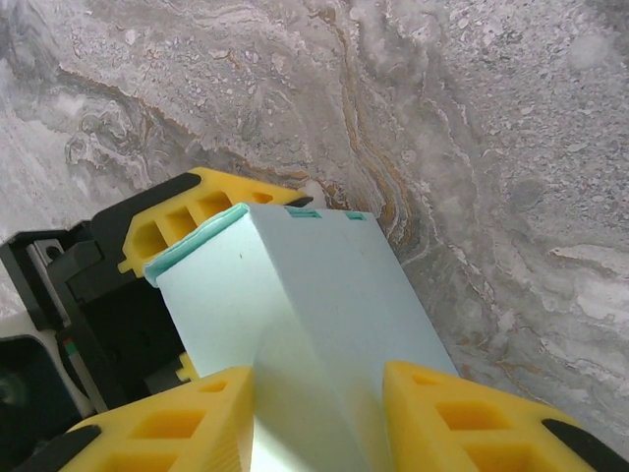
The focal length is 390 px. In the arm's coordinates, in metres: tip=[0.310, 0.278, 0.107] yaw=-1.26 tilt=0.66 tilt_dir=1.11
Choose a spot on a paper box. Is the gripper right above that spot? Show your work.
Paper box: at (295, 296)
Spot straight below the gripper: (320, 381)
Error right in the picture ≈ -0.004 m
Error up in the picture ≈ 0.021 m
Picture right, in the arm's axes = (cos(yaw), sin(yaw)) = (cos(-1.26), sin(-1.26)) = (0.306, -0.952)
Picture up, in the arm's axes = (-sin(yaw), cos(yaw)) = (0.952, 0.306)
Move = error right × picture right + error up × picture up = -0.004 × (0.306, -0.952) + 0.021 × (0.952, 0.306) = (0.019, 0.010) m
Goal = tip + move = (0.310, 0.278) + (0.019, 0.010) = (0.329, 0.288) m
Distance to move = √(0.019² + 0.010²) = 0.021 m
Lined up (within 0.02 m)? 0.021 ≥ 0.02, so no
